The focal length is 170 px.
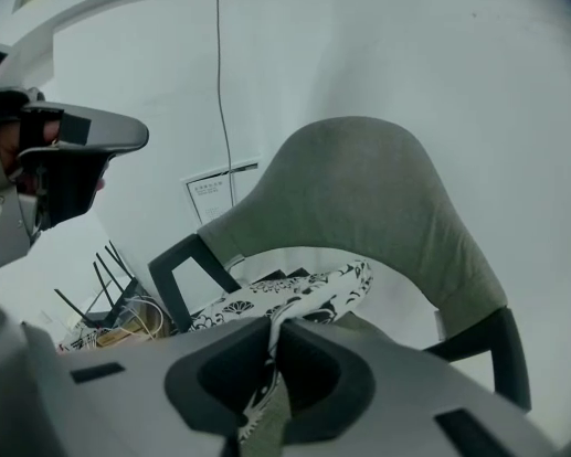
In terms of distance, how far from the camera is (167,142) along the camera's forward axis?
0.432m

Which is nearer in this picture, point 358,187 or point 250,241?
point 358,187

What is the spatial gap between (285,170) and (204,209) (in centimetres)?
39.3

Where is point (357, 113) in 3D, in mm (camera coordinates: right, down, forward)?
(166, -260, 325)

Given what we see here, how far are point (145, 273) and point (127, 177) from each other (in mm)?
367

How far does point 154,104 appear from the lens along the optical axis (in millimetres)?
358

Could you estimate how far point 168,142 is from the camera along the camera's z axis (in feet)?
1.422

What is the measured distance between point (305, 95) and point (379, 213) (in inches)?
15.90

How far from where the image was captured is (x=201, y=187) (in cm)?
54.5

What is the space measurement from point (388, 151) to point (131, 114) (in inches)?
26.60

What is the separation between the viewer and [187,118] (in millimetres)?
436

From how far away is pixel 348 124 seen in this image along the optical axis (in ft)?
0.900

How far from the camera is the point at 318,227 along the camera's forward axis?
0.350 meters

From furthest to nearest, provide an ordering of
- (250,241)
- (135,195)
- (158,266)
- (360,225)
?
(135,195), (250,241), (360,225), (158,266)

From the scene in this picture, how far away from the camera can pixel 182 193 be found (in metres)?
0.523

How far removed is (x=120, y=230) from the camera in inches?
16.65

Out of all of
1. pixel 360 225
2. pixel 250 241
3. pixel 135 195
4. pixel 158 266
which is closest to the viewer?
pixel 158 266

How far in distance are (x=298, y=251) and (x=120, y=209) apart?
0.715 m

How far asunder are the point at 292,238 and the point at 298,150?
0.187m

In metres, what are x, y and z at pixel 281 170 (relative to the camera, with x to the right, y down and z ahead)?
(-0.008, -0.119, 0.335)

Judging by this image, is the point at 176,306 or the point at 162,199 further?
the point at 162,199

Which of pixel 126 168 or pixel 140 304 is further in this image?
pixel 140 304

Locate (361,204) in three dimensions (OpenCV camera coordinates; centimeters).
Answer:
(13.7, -4.3, 28.9)
